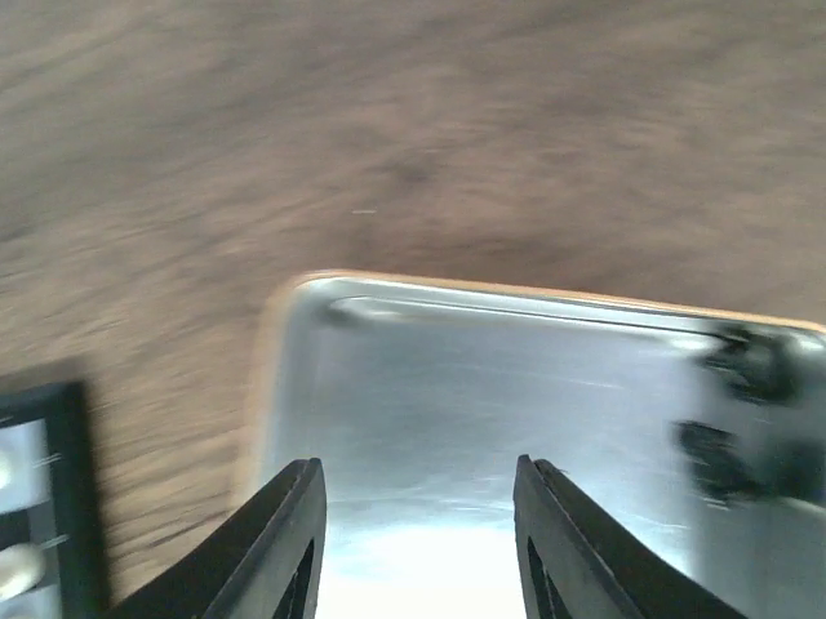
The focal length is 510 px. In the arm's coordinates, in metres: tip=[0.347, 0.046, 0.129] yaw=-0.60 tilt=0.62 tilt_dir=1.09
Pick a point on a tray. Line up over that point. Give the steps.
Tray: at (414, 383)
Spot straight below the gripper: (442, 441)
Gap right in the picture ≈ -0.011 m
Gap up in the picture ≈ 0.024 m
Picture right, in the arm's axes = (cos(yaw), sin(yaw)) = (cos(-0.60), sin(-0.60)) = (0.825, -0.565)
Picture up, in the arm's axes = (-sin(yaw), cos(yaw)) = (0.565, 0.825)
Move = gap right × picture right + gap up × picture up = -0.011 × (0.825, -0.565) + 0.024 × (0.565, 0.825) = (0.004, 0.026) m
New position = tip + move = (0.347, 0.046) + (0.004, 0.026) = (0.351, 0.072) m
Distance to move = √(0.004² + 0.026²) = 0.026 m
Lined up to begin with (within 0.02 m)? 0.026 ≥ 0.02, so no
